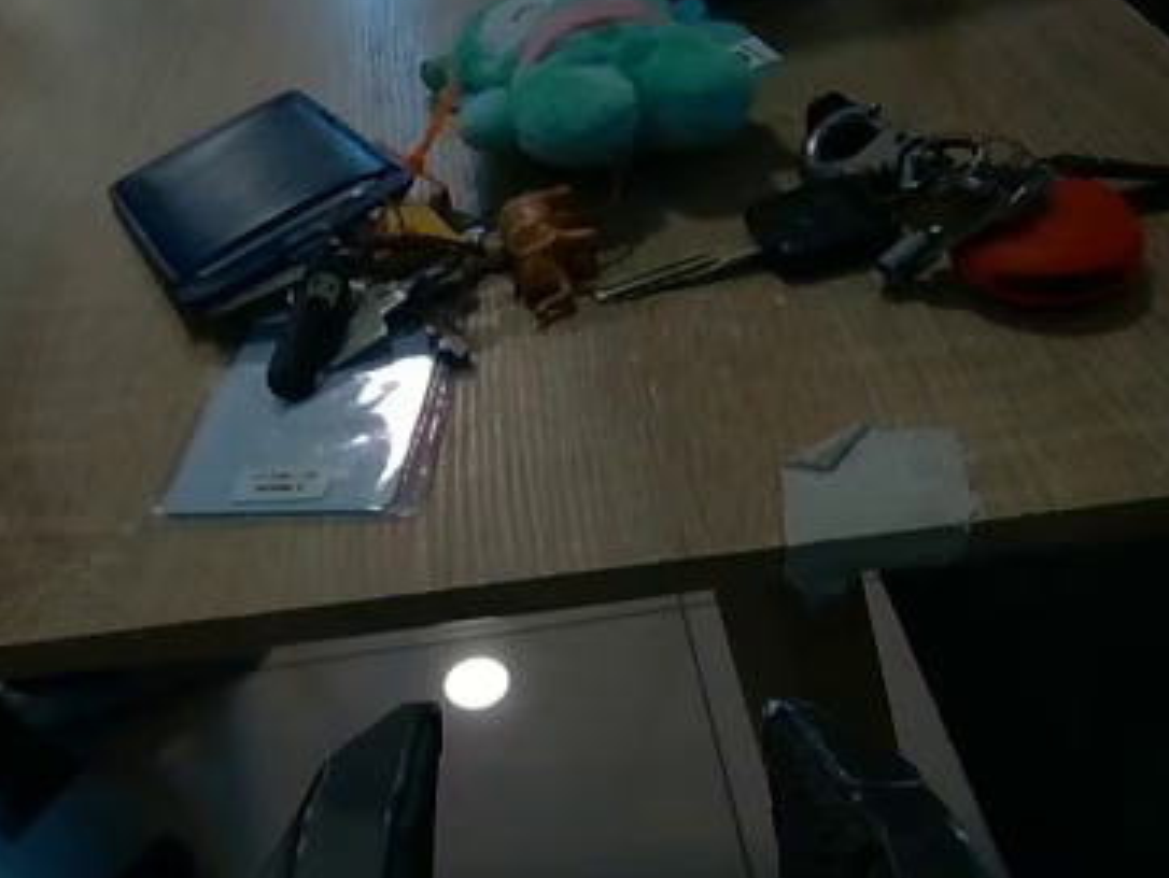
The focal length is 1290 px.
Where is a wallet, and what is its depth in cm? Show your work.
Location: (234, 208)
Edges: (147, 259), (359, 136)
Size in pixels = √((359 - 147)² + (259 - 136)²) = 245 px
Actual size ≈ 7.1 cm
Depth = focal length · actual size / size in pixels = 1290 · 7.1 / 245 = 37.4 cm
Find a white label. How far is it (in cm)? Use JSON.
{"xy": [263, 482], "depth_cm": 28.7}
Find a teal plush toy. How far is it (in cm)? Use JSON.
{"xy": [586, 69], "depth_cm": 34.2}
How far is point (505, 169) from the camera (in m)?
0.37
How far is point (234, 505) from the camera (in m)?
0.28
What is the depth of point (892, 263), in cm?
30.2
